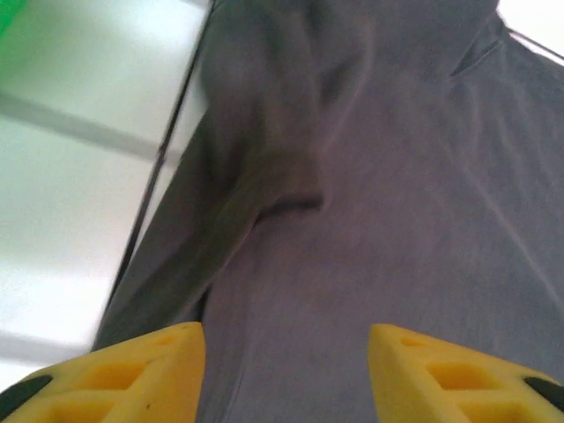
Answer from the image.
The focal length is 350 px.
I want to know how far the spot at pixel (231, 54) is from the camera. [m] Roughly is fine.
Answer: 0.20
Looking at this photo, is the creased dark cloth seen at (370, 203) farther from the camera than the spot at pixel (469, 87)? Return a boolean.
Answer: false
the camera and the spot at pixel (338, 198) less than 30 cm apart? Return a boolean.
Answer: true
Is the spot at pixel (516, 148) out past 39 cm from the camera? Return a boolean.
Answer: false
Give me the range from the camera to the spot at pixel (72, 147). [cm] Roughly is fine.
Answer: 16
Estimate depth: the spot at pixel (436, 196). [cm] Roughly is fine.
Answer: 23
